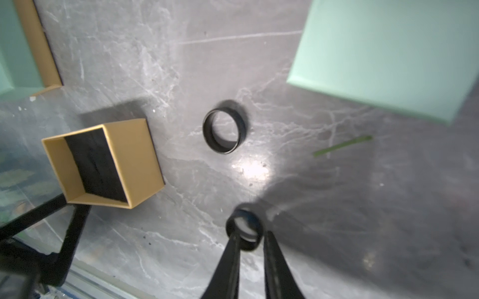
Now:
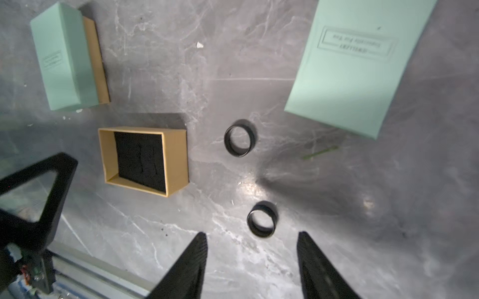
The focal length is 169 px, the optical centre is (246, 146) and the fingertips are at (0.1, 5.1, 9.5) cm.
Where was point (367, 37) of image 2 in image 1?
out of view
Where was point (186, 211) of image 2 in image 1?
[168, 219]
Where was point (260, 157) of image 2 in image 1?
[254, 152]
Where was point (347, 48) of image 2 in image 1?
out of view
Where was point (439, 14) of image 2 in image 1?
out of view
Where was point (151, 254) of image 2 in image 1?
[136, 262]
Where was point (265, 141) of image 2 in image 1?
[260, 130]
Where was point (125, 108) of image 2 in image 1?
[80, 92]
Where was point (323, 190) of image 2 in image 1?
[344, 198]
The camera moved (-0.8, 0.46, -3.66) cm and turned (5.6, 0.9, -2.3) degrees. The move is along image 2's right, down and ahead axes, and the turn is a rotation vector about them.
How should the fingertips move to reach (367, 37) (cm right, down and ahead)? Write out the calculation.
Same point in image 1: out of view, so can't triangulate
Depth ~ 8.4 cm
Right of the camera ~ 6.0 cm
Down from the camera ~ -5.1 cm
Offset = (right, down, depth) - fingertips = (6.0, -5.1, 8.4) - (0.1, 5.1, 9.5) = (5.9, -10.2, -1.1) cm
Between the fingers? no
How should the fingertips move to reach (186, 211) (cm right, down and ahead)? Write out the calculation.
Same point in image 1: (168, 219)
Lens distortion: small
Without the rotation = (168, 219) rotated by (-5.6, -0.9, 2.3) degrees = (157, 237)
Disparity in x = 157 - 186 = -29 px
Pixels from centre = 157 - 246 = -89 px
Depth = (focal length * move right - pixels from centre * move ahead) / disparity = (169 * (-0.8) - (-89) * (-3.66)) / (-29) = (-135.2 - 325.74) / (-29) = -460.94 / (-29) = 15.9 cm
Right of the camera ~ -5.6 cm
Down from the camera ~ 5.8 cm
Offset = (right, down, depth) - fingertips = (-5.6, 5.8, 15.9) - (0.1, 5.1, 9.5) = (-5.7, 0.7, 6.4) cm
Between the fingers? no
